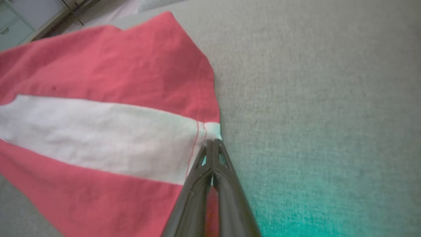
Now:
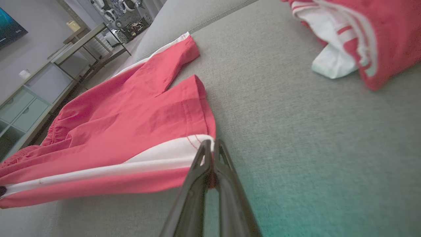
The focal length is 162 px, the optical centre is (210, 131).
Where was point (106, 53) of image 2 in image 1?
out of view
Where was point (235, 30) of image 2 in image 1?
[316, 15]
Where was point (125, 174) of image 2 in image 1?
out of view
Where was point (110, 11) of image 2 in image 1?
out of view
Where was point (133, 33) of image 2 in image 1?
out of view
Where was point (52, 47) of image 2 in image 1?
out of view
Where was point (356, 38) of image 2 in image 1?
out of view
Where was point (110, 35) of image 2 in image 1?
out of view
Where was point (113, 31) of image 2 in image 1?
out of view
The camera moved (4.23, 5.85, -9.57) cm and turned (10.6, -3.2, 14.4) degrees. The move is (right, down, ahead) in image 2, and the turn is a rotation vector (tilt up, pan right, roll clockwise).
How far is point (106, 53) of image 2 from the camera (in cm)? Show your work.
In image 1: out of view, so can't triangulate
Estimated depth: about 285.0 cm
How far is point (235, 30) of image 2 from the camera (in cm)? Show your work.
In image 1: (316, 15)
Lens distortion: too large to triangulate
Estimated depth: about 26.1 cm
